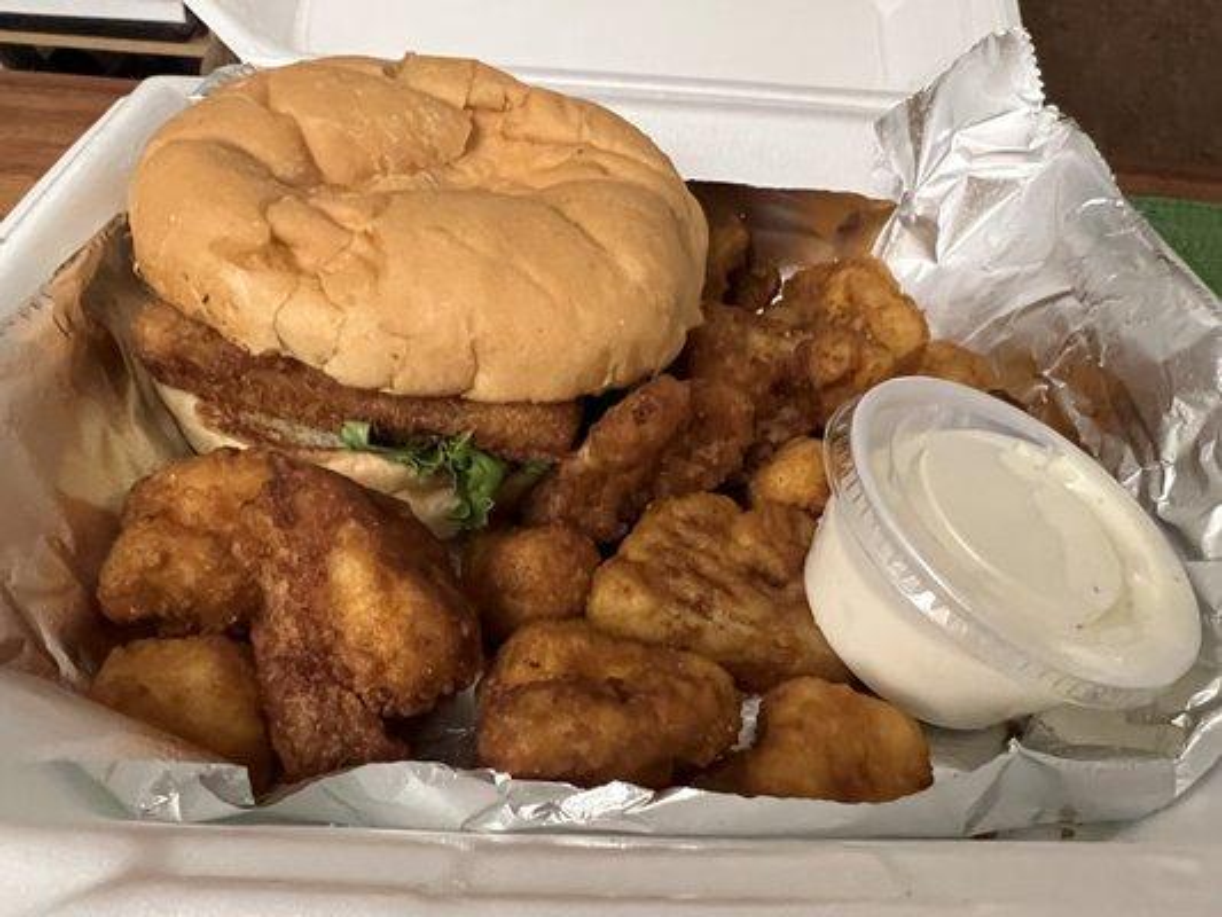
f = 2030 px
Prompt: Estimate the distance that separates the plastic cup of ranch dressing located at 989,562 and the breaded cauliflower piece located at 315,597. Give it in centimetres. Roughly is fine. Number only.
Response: 12

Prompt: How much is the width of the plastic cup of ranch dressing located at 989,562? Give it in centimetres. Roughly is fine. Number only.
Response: 7

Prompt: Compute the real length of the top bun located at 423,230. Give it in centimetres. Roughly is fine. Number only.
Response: 11

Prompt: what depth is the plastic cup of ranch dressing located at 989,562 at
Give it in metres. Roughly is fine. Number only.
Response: 0.35

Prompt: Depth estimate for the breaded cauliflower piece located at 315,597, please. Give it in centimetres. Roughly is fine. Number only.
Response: 36

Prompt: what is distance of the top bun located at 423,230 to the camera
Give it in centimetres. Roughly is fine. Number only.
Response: 38

